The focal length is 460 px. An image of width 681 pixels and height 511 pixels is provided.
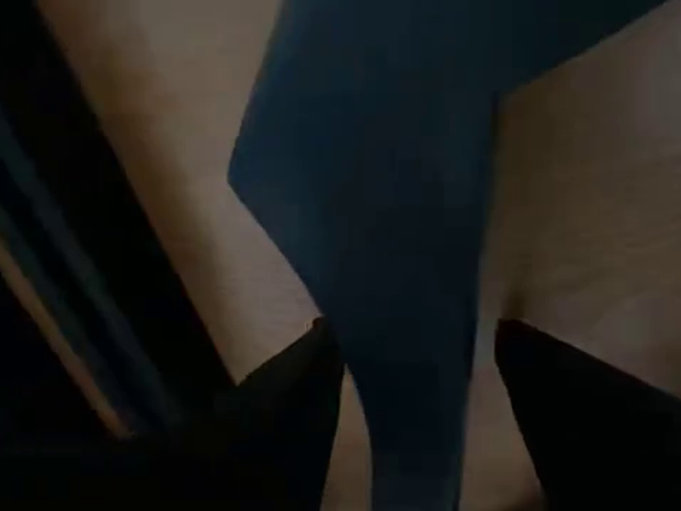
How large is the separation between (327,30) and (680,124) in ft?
0.22

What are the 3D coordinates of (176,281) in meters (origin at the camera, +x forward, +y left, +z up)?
(0.123, 0.042, -0.007)

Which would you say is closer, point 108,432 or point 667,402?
point 667,402

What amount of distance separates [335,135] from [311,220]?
1.9cm

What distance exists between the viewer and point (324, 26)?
8.6 cm

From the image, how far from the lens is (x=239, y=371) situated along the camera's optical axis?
13.3cm

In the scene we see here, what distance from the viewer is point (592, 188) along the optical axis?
0.08 meters

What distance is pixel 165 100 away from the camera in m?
0.10

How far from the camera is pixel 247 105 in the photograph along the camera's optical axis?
98 millimetres

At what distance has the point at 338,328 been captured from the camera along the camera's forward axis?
0.10 m

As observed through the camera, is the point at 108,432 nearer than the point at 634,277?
No

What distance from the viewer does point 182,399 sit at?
12.4 cm

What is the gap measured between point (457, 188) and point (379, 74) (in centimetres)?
2.6

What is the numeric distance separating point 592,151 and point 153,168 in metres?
0.10

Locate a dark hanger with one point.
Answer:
[390, 213]

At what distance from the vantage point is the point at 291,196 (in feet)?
0.33

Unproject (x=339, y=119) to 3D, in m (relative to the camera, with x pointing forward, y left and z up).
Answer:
(0.091, 0.000, 0.027)

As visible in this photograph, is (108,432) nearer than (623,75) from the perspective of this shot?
No
